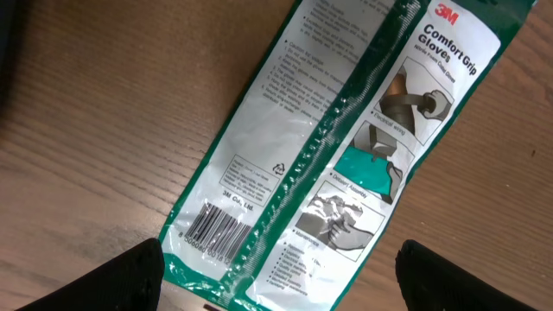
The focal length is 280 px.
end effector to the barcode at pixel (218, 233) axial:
0.077 m
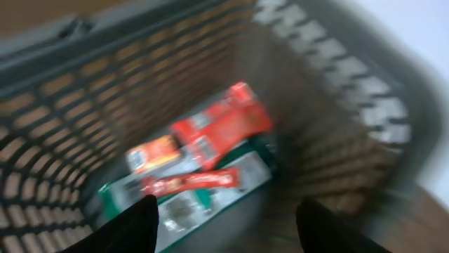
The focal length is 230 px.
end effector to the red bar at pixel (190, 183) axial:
0.224 m
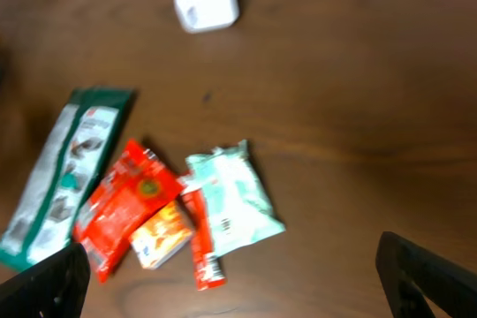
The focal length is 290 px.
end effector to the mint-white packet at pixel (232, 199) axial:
0.225 m
